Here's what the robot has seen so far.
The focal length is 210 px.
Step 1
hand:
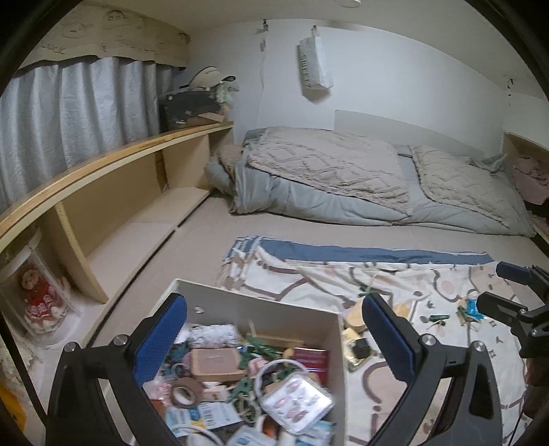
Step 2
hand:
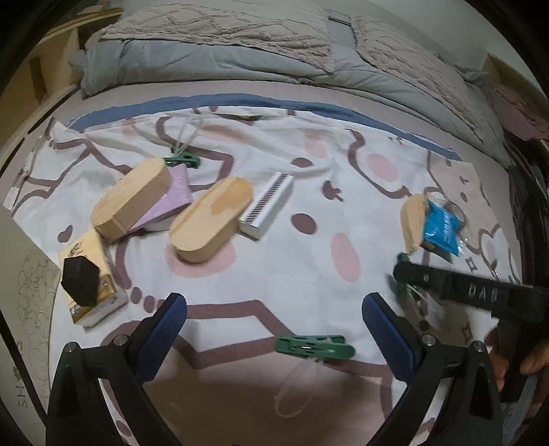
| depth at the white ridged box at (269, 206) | 7.1 inches. |
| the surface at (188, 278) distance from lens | 6.2 inches. |
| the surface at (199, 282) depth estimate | 6.1 inches. |
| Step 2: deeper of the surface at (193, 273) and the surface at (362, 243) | The surface at (362, 243). |
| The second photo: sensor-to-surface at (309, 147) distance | 9.7 inches. |
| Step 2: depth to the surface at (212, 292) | 6.0 inches. |
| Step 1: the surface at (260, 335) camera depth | 13.3 inches. |
